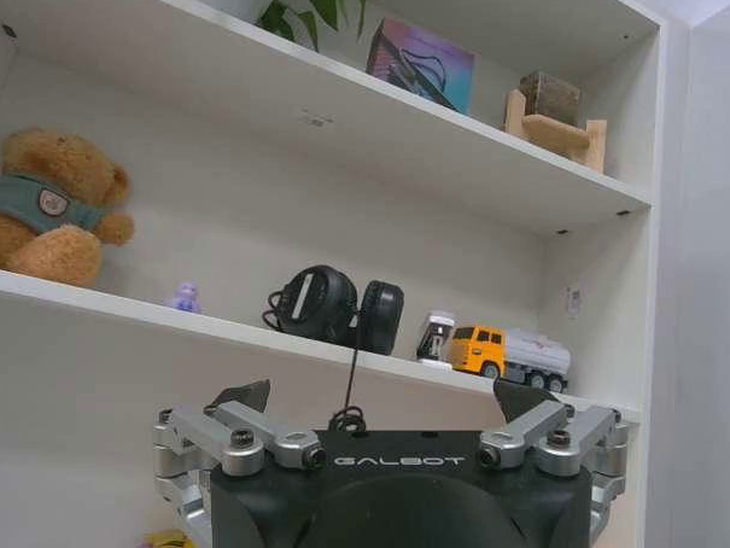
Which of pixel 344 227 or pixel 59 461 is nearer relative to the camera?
pixel 59 461

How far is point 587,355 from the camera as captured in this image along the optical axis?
0.819m

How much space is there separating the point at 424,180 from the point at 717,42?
1.032 m

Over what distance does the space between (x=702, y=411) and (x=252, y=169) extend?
108.7 centimetres

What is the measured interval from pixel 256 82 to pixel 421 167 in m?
0.294

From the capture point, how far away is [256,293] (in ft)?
2.483

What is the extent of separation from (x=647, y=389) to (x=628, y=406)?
38mm

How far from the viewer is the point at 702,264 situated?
44.56 inches

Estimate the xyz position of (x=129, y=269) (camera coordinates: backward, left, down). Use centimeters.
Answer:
(-69.3, 34.8, -0.6)

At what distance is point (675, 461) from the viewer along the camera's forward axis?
1.071m

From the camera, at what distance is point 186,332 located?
19.47 inches

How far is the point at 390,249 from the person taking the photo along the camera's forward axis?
0.855 m

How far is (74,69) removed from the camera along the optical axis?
2.249 feet

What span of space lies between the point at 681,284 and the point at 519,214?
58.1cm

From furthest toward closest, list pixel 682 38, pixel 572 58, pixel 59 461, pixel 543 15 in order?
pixel 682 38 > pixel 572 58 > pixel 543 15 > pixel 59 461

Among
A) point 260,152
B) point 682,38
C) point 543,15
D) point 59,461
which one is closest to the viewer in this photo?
point 59,461

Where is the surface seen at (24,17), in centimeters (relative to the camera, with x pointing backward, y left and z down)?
(-59.1, 42.9, -32.4)

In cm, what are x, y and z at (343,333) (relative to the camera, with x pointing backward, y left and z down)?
(-56.0, 2.6, 7.1)

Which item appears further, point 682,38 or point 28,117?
point 682,38

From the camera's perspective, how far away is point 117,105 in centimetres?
71.4

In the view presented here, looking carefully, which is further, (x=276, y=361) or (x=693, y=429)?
(x=693, y=429)

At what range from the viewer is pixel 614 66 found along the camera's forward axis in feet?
3.057

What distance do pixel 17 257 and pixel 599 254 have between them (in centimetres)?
86.6
